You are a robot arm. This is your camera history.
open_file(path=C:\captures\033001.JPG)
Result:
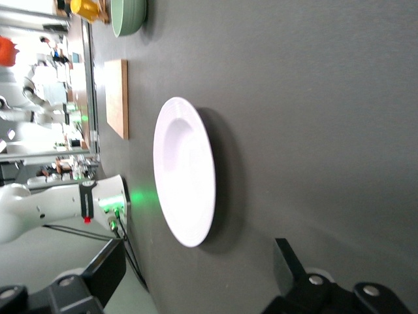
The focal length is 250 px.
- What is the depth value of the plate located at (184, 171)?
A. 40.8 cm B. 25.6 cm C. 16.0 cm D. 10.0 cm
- A
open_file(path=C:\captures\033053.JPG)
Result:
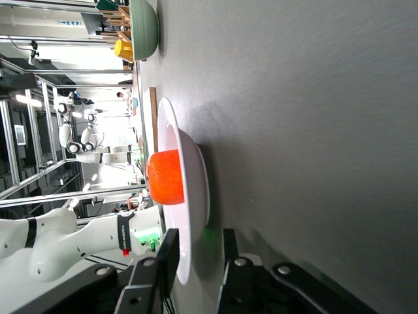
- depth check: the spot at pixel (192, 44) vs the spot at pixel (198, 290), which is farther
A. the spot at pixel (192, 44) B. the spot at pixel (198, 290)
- B
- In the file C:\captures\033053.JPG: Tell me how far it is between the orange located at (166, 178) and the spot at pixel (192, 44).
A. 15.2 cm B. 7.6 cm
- A
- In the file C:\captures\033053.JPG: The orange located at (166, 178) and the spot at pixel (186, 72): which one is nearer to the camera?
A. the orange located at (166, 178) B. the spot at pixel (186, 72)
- A
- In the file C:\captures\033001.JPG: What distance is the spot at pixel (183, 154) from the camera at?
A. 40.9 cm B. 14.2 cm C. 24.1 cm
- A
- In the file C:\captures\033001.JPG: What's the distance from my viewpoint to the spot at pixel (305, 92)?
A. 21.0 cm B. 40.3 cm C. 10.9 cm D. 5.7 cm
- A
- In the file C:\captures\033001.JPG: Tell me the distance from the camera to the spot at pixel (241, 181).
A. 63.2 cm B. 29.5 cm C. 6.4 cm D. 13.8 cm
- B
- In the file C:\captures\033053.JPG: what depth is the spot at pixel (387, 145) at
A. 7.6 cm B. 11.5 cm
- A
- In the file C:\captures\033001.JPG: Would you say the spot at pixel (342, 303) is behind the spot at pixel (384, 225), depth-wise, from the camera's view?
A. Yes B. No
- B
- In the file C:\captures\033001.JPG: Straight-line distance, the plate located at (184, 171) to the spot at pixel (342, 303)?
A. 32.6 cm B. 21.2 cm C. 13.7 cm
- A
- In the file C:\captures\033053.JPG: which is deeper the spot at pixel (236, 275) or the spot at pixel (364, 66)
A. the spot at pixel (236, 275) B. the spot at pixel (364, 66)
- A
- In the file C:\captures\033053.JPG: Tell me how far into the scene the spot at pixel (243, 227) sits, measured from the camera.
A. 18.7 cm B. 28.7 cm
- A
